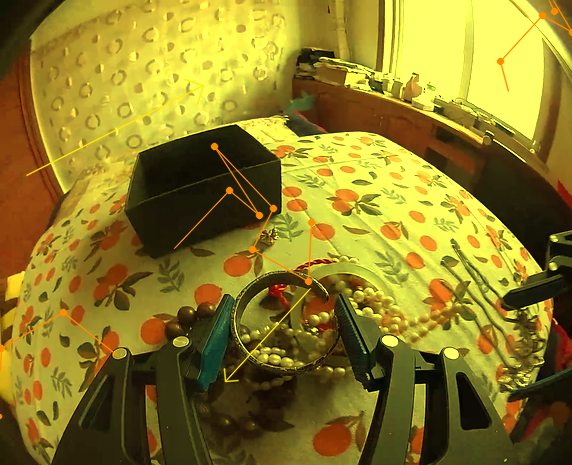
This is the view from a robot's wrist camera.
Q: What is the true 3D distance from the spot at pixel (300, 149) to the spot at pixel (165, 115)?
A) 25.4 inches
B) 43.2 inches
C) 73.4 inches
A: C
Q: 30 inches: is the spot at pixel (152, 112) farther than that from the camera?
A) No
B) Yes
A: B
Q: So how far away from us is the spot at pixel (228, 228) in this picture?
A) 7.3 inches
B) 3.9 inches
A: A
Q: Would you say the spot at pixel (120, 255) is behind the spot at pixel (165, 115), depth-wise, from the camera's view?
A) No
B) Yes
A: A
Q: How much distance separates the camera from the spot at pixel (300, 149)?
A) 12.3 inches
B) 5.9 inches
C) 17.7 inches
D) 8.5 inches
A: A
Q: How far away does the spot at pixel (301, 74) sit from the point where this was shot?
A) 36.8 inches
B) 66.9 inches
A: B
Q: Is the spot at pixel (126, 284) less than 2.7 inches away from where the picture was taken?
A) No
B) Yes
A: A
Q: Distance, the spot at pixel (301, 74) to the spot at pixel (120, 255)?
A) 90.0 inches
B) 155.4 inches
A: A
